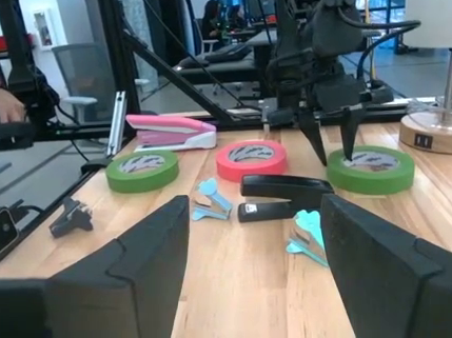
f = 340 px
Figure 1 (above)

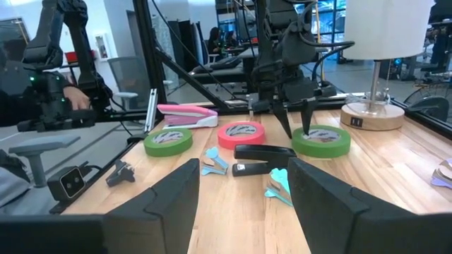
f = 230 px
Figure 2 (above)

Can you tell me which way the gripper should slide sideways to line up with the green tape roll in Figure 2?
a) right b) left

a

